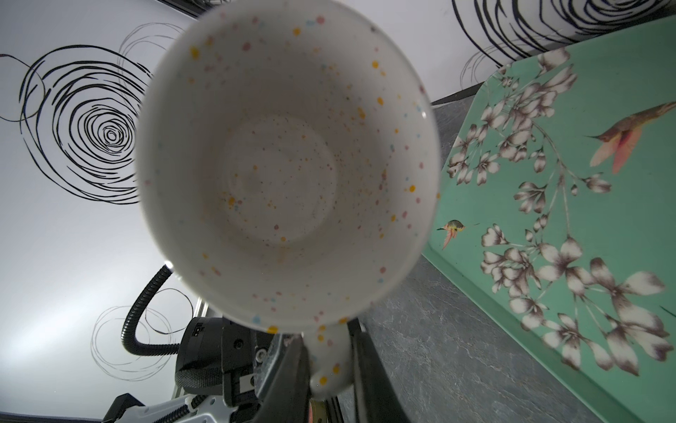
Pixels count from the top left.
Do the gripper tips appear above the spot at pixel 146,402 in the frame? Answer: yes
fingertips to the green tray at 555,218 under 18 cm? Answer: no
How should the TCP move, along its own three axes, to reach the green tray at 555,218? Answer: 24.4 cm right, then 3.4 cm down, then 16.7 cm forward
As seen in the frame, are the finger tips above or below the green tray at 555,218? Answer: below
